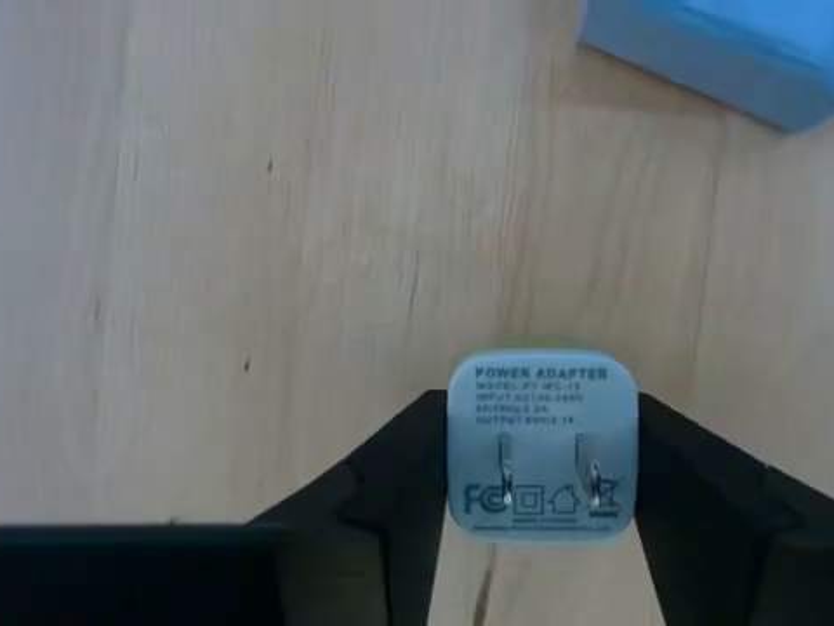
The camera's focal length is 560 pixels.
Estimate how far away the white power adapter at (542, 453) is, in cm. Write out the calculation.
Physical size ≈ 3.1 cm
Edges: (542, 350), (542, 539)
Size in the image = 539 - 350 = 189 px
Depth = focal length × physical size / size in the image = 560 × 3.1 / 189 = 9.2 cm
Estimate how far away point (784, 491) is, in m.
0.066
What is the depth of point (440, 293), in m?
0.133
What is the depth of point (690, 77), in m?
0.119
